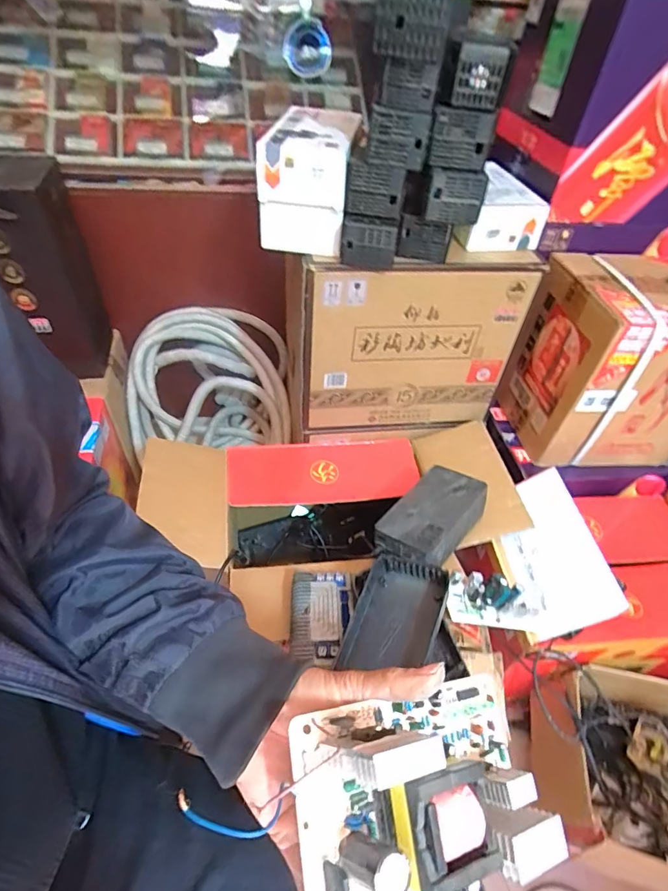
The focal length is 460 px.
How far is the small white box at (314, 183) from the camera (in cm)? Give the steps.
Opposite edges: (311, 107), (286, 253)
True span ≈ 21.9 cm
Apparent span = √((311 - 286)² + (253 - 107)²) = 148 px
Distance from the camera = focal length · true span / apparent span = 460 · 21.9 / 148 = 68.1 cm
